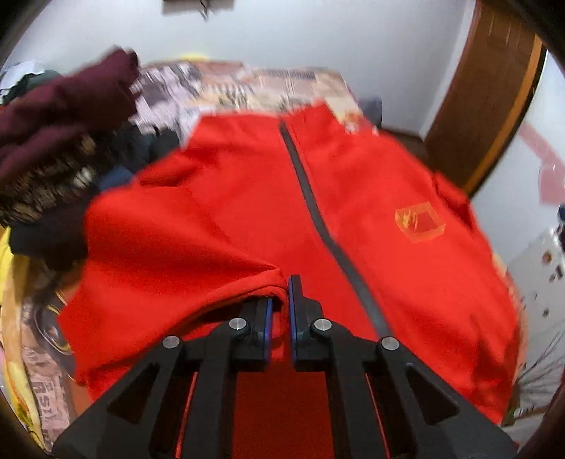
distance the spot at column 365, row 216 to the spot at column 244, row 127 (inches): 7.3
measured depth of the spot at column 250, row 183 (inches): 9.0
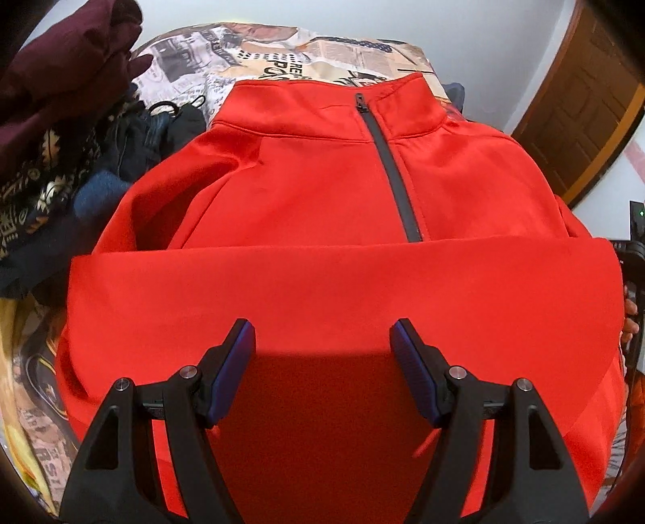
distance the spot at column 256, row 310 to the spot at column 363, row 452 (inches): 3.5
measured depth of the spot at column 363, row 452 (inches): 3.5
